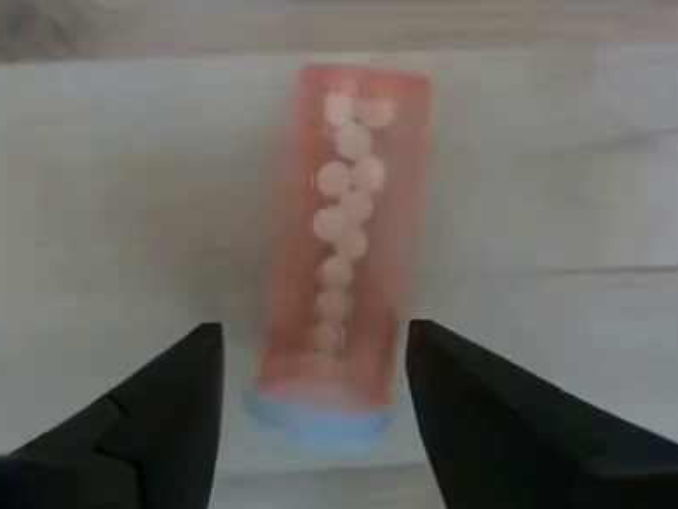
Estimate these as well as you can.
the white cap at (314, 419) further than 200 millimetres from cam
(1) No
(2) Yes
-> (1)
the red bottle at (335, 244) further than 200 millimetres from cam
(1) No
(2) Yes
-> (1)
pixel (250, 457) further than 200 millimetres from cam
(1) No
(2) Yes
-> (1)
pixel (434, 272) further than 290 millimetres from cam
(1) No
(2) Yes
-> (1)
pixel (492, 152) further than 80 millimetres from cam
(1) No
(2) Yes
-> (2)
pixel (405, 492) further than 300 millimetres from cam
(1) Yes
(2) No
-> (2)
